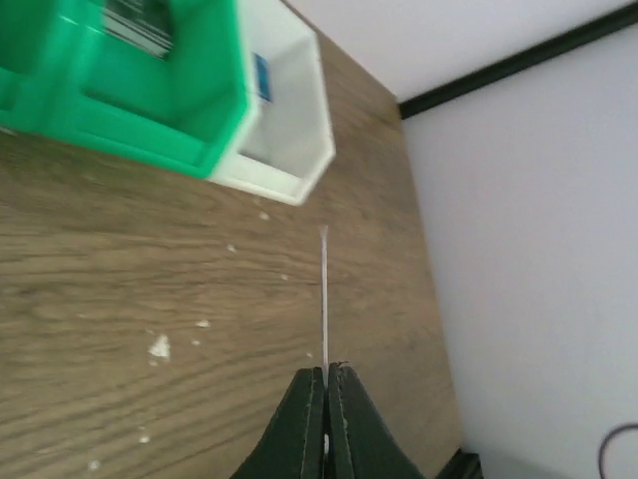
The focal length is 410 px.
**Find the distance between the surface at (336, 129) and the camera.
(A) 40.5 cm (B) 59.9 cm**
(B) 59.9 cm

**Based on this photo, what's the distance between the surface at (336, 129) and the surface at (534, 148)?
(A) 42.0 cm (B) 28.2 cm**
(A) 42.0 cm

**Between the surface at (618, 57) and the surface at (73, 220), how far is it?
(A) 163.3 cm (B) 87.4 cm**
(B) 87.4 cm

**Distance between the surface at (111, 423) and the surface at (224, 443) please
(A) 3.3 cm (B) 1.9 cm (C) 9.6 cm (D) 5.6 cm**
(C) 9.6 cm

**From the camera's point of view, which is nearer: the surface at (73, 220) or the surface at (618, 57)?
(A) the surface at (73, 220) (B) the surface at (618, 57)**
(A) the surface at (73, 220)

